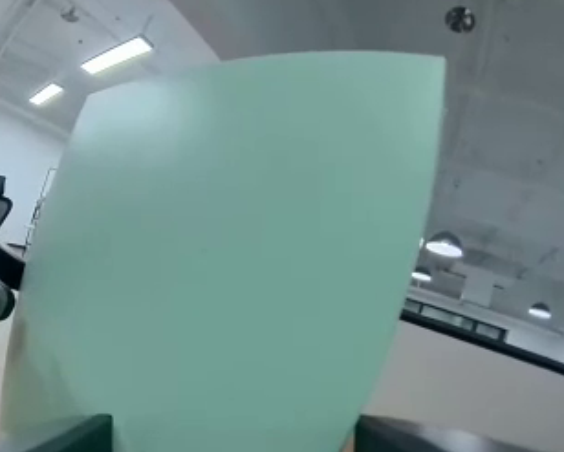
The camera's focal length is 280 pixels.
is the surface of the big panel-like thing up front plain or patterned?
plain, no pattern

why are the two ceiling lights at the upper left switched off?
They aren't off, both of them are lit.

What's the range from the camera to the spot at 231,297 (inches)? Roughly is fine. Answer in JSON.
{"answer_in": 3}

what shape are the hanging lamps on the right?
dome-shaped

